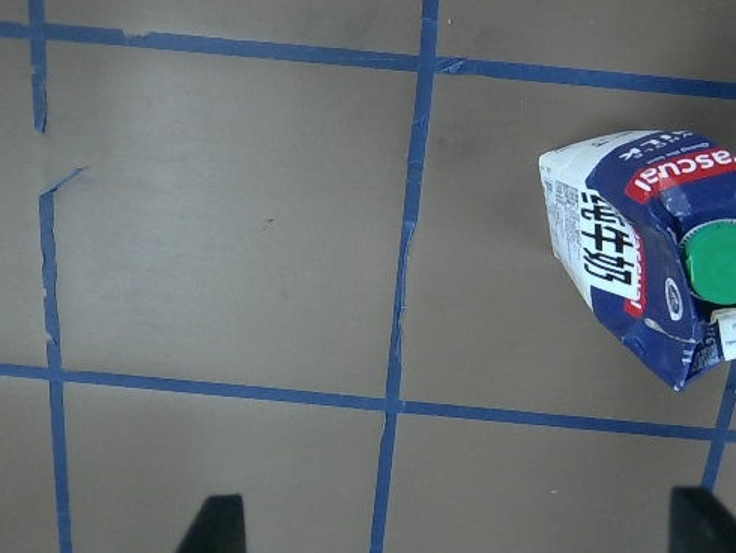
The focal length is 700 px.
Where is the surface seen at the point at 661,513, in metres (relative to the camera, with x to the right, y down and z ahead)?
(0.218, 0.176, 0.515)

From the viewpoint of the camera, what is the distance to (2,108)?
45.8cm

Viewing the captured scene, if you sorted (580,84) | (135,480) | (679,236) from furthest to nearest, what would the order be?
(135,480), (580,84), (679,236)

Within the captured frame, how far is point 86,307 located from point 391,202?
0.226m

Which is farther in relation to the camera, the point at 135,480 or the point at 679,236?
the point at 135,480

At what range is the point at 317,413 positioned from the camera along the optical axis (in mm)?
510

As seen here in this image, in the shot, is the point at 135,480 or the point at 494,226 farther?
the point at 135,480

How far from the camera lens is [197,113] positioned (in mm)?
449

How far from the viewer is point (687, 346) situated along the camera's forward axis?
26.7 centimetres

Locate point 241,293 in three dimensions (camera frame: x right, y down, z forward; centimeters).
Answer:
(-8.7, 1.2, 48.5)

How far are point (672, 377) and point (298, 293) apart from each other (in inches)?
10.62

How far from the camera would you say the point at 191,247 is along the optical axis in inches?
18.80

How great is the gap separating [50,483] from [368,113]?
36.9 cm

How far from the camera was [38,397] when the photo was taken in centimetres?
52.2

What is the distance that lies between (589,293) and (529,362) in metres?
0.139

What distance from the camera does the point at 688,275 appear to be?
267 mm

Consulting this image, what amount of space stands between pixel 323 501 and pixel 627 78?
366 mm

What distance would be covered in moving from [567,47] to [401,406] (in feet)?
0.874

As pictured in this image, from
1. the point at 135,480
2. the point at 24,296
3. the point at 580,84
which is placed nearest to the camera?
the point at 580,84

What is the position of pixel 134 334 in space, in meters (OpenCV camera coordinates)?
(-0.164, 0.040, 0.501)

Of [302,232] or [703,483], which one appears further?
[703,483]

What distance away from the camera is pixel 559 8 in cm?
41.2

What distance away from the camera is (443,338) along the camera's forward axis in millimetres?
484
